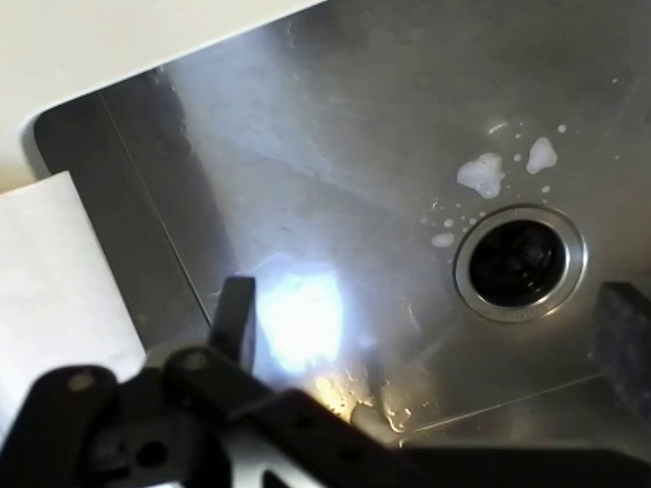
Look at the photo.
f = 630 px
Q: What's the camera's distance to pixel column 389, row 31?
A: 0.485 m.
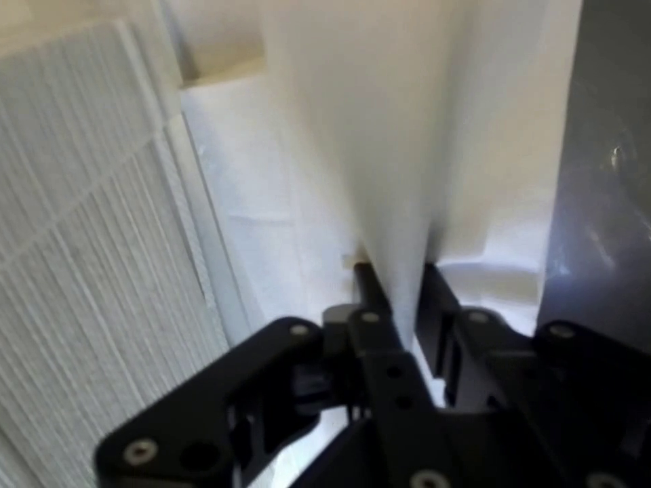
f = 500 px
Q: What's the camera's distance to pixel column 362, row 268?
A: 0.158 m.
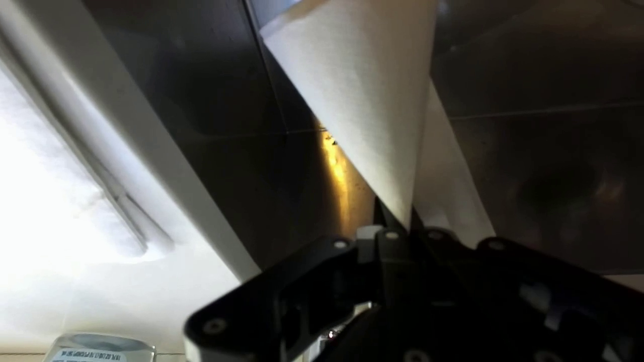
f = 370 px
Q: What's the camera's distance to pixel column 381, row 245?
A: 0.122 m.
